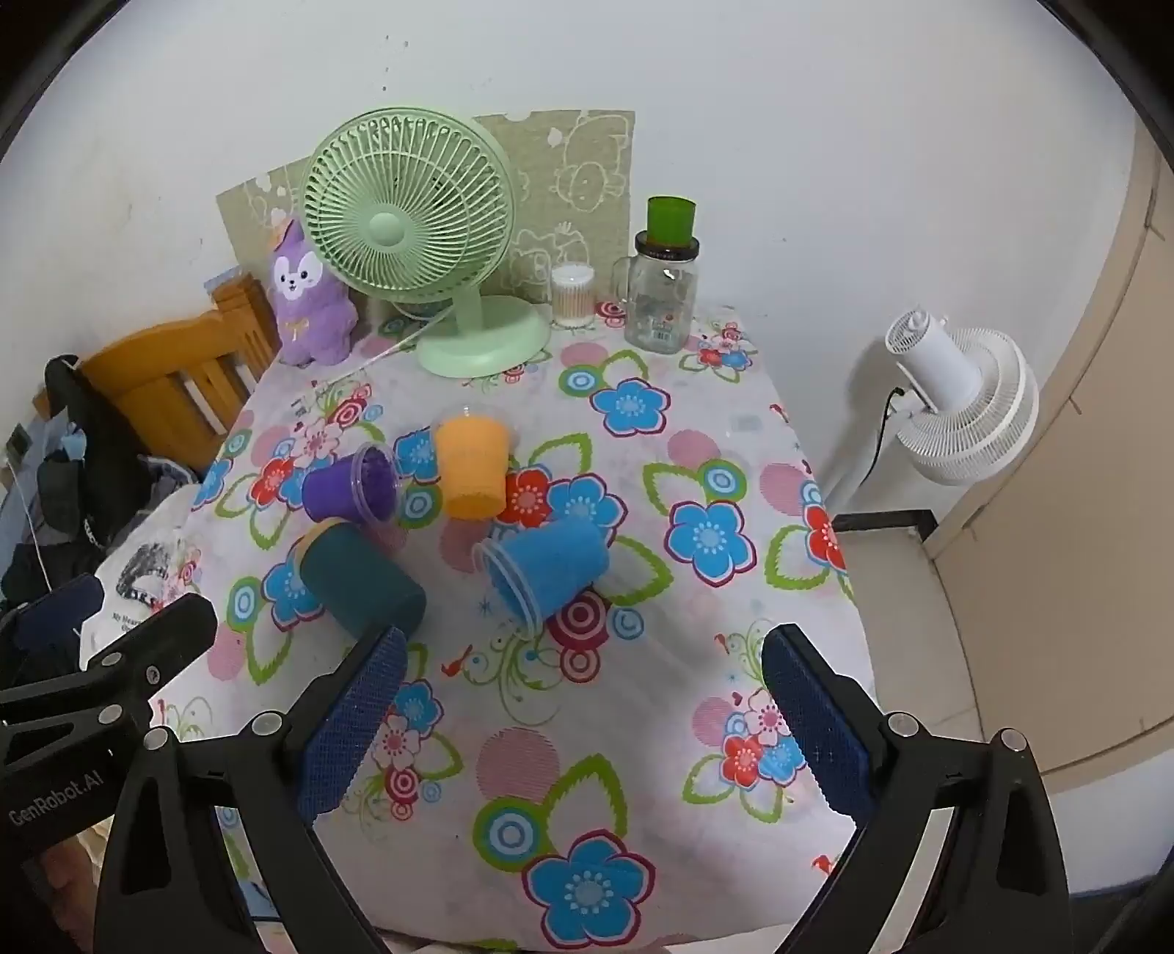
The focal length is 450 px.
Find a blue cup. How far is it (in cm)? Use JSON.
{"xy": [540, 568], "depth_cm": 29.3}
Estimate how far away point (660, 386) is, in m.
0.49
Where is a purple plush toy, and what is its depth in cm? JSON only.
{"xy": [315, 312], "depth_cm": 48.4}
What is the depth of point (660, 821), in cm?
24.5
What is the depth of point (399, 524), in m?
0.39
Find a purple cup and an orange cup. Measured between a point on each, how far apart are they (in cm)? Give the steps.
Purple cup: at (356, 488), depth ≈ 33.4 cm
Orange cup: at (470, 439), depth ≈ 36.2 cm
Gap in the image plane ≈ 9.9 cm
Depth gap = 36.2 - 33.4 = 2.8 cm
Distance = √(gap in the image plane² + depth gap²) = √(9.9² + 2.8²) = 10.3 cm
